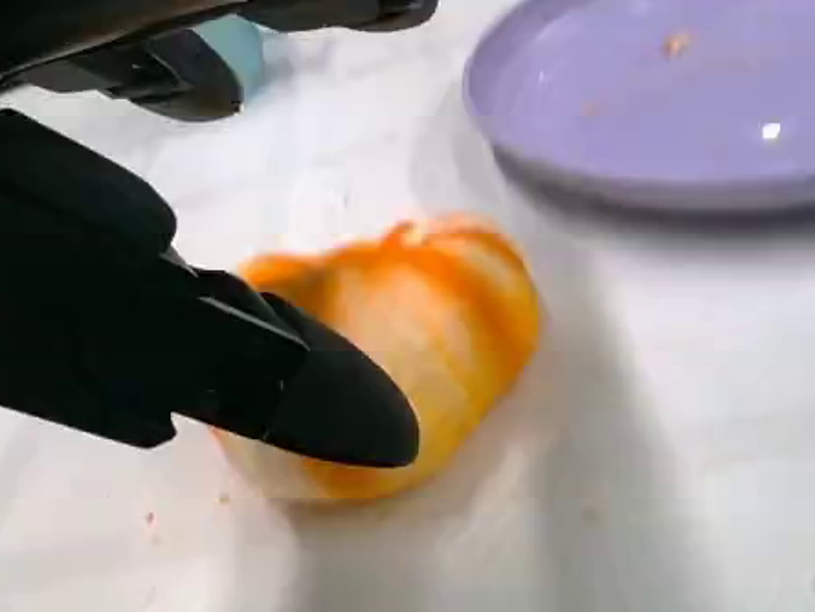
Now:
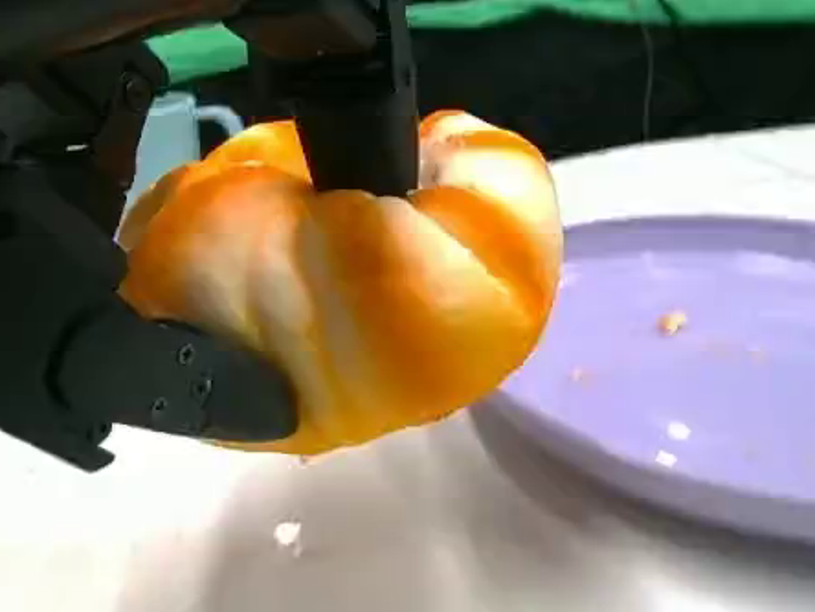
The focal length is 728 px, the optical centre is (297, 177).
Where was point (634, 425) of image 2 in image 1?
[626, 147]
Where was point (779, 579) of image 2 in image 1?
[719, 247]
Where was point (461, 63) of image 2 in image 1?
out of view
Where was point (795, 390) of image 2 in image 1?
[776, 88]
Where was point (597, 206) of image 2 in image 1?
out of view
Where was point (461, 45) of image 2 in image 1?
out of view
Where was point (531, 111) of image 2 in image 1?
out of view
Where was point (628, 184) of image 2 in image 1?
out of view
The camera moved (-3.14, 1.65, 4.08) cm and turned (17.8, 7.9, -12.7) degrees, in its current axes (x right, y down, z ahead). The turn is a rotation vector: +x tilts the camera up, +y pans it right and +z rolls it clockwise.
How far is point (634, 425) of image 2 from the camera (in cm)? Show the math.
Match in image 1: (626, 147)
Lens distortion: small
Corrected for the turn = (626, 147) rotated by (-17.8, -7.9, 12.7) degrees = (498, 436)
Shift in x = 498 - 634 = -136 px
Pixels from centre = 498 - 297 = 201 px
Depth = (focal length * move right - pixels from centre * move ahead) / shift = (728 * (-3.14) - 201 * 4.08) / (-136) = (-2285.92 - 820.08) / (-136) = -3106 / (-136) = 22.8 cm
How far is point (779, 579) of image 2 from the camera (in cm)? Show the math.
Match in image 1: (719, 247)
Lens distortion: too large to triangulate
Depth by eye ~ 16.9 cm
